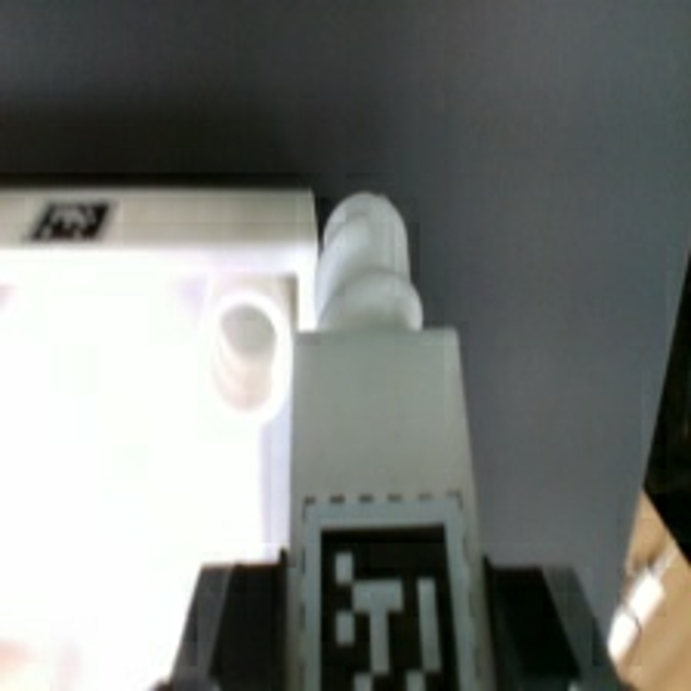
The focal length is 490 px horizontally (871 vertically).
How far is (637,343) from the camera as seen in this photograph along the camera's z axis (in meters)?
0.23

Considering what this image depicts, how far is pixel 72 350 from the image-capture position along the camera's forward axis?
0.19 meters

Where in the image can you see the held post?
[377, 433]

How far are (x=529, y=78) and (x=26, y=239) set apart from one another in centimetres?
18.2

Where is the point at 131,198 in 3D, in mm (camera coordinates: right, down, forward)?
(-79, -28, 175)

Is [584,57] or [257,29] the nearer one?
[257,29]

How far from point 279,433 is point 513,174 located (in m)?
0.12

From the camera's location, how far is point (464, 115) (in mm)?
192

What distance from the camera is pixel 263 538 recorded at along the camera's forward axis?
0.23 meters

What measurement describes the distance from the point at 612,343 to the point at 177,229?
196 mm

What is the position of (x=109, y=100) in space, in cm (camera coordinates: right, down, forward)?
(-8.5, -4.7, 17.2)

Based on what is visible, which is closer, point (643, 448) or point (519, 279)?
point (519, 279)

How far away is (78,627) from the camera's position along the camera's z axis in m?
0.23

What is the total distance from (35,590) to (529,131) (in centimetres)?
24.0

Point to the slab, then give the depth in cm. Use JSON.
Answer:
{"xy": [124, 387], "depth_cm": 19.9}

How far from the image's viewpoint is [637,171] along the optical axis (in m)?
0.21

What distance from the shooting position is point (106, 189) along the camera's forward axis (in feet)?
0.58

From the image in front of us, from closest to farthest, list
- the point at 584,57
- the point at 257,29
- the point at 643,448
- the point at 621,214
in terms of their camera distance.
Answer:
the point at 257,29
the point at 584,57
the point at 621,214
the point at 643,448

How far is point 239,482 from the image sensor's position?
0.714ft
